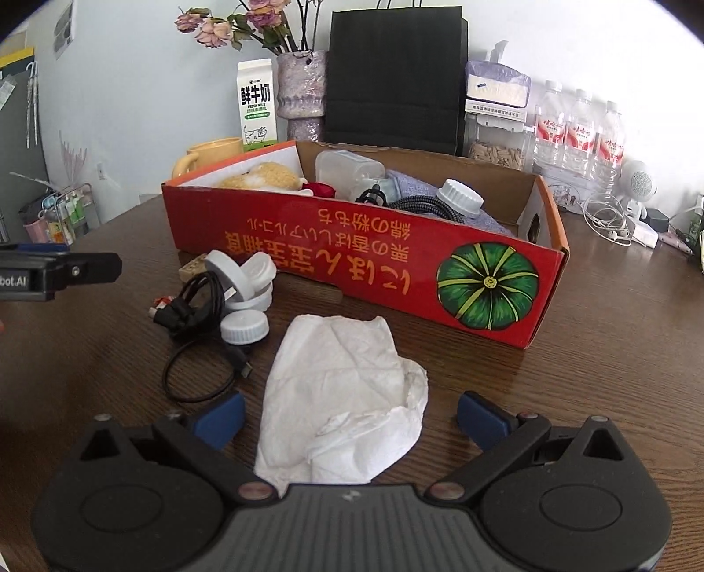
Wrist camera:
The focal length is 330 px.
(1) For the log: distance between pixel (x=301, y=53) and pixel (x=551, y=362)? I need it in inches. Leave out the unit.
Solution: 25.4
(2) what depth is pixel (x=417, y=403) at
I need it in inches. Leave out the unit.
Solution: 5.8
(3) Along the viewing direction, how far away is pixel (x=236, y=148)? I need it in inches. Leave out the unit.
Solution: 17.0
(4) Which is further into the scene, pixel (x=115, y=237) or pixel (x=301, y=53)?
Solution: pixel (x=301, y=53)
(5) Find the distance between pixel (x=146, y=235) and the camera. I need it in inches. Leave out the unit.
Solution: 13.4
(6) I'm checking: pixel (x=551, y=362) further than 4 in from the camera? (Y/N)
Solution: Y
